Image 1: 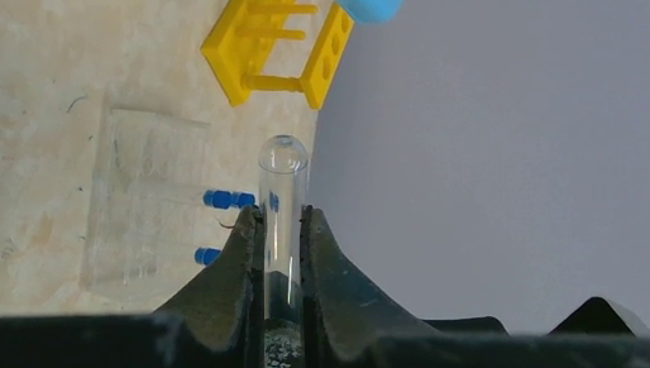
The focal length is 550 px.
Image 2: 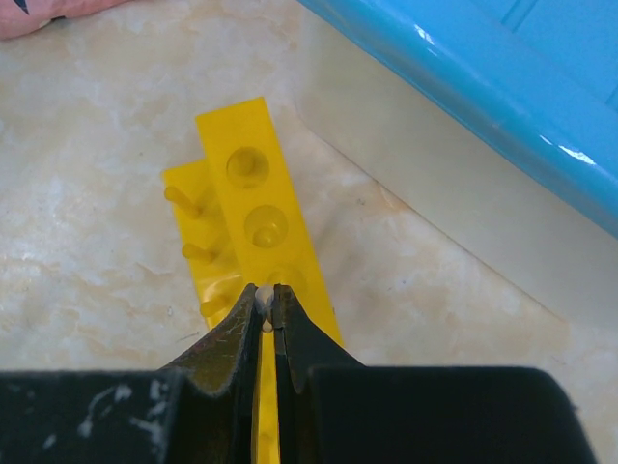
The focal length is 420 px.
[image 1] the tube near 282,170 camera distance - 0.135m
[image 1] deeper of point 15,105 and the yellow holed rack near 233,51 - the yellow holed rack near 233,51
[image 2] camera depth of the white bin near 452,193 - 0.237m
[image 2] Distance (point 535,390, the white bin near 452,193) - 0.214m
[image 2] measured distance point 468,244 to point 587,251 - 0.105m
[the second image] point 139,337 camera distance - 0.284m
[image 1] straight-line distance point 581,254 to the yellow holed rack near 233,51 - 0.487m
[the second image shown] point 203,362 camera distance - 0.078m
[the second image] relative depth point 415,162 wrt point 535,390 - 0.199m
